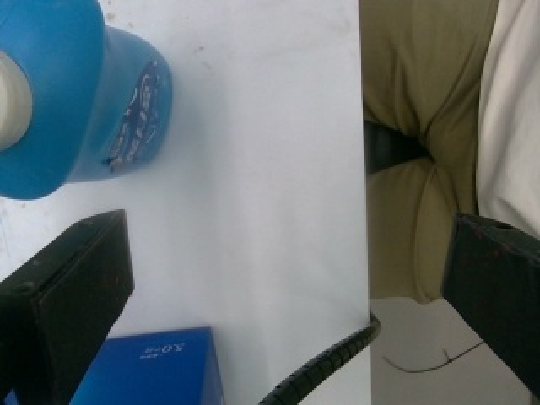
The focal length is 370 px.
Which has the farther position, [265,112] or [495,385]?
[495,385]

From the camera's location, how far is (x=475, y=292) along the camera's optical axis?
0.285 feet

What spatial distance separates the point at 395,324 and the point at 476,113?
785 millimetres

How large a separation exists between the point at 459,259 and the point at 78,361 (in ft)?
0.29

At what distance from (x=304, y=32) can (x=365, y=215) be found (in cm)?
15.2

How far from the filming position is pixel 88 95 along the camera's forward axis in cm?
11.9

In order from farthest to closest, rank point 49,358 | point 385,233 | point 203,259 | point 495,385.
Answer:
point 495,385 > point 385,233 > point 203,259 > point 49,358

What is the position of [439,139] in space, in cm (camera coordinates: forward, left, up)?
(40.5, -18.2, 6.8)

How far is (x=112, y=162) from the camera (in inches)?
6.65

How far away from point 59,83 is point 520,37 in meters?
0.36

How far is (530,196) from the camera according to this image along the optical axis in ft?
1.01

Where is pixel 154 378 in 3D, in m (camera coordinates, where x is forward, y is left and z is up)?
(0.247, 0.080, -0.122)

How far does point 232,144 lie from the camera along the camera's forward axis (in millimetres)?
289

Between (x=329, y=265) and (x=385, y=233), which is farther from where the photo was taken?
(x=385, y=233)

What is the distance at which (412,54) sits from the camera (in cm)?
36.8

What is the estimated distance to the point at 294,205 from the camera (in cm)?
30.3

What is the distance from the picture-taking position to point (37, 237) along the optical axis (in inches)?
11.29

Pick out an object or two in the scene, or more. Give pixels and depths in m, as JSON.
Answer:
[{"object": "bottle", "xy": [64, 102], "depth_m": 0.113}]
